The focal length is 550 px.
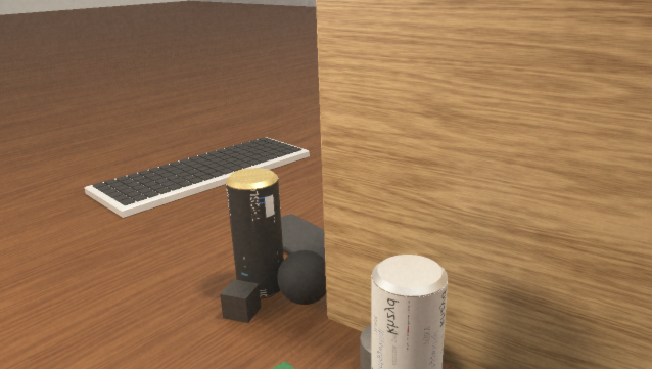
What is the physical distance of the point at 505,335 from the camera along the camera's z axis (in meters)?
0.442

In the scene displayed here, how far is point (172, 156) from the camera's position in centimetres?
105.0

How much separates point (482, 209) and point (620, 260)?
10.1cm

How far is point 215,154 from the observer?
1.000 meters

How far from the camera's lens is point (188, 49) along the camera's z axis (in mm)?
2351

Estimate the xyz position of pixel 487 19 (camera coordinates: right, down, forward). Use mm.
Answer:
(109, -110, 371)

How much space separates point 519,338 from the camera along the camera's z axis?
1.427ft

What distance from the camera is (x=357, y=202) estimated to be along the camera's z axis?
0.487 meters

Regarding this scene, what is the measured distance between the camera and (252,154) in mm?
994

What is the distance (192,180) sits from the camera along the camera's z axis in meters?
0.885

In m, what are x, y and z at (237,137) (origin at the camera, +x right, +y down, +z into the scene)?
(-0.183, -0.097, 1.155)

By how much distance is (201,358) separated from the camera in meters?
0.508

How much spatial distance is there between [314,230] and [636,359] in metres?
0.421

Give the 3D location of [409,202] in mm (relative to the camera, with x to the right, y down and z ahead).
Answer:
(69, 15, 455)
